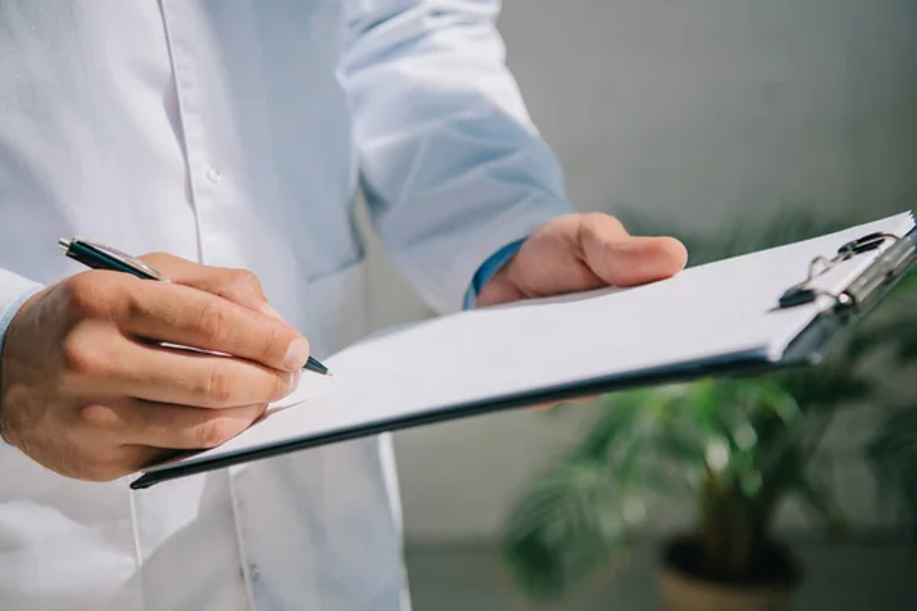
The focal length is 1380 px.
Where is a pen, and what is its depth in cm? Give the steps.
Pixel: (135, 269)
Endpoints: (58, 242), (330, 373)
Apparent size = sqrt((330 - 58)^2 + (373 - 242)^2) = 302 px
Physical size: about 12.1 cm
Distance from the camera = focal length * physical size / apparent size = 1380 * 12.1 / 302 = 55.3 cm
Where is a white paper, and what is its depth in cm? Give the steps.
Pixel: (558, 342)
Endpoints: (167, 465), (913, 220)
Apparent size = sqrt((913 - 167)^2 + (465 - 220)^2) = 785 px
Physical size: about 31.5 cm
Distance from the camera = focal length * physical size / apparent size = 1380 * 31.5 / 785 = 55.4 cm
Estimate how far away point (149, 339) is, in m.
0.529
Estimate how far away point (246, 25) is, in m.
0.697
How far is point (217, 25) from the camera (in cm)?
68.2
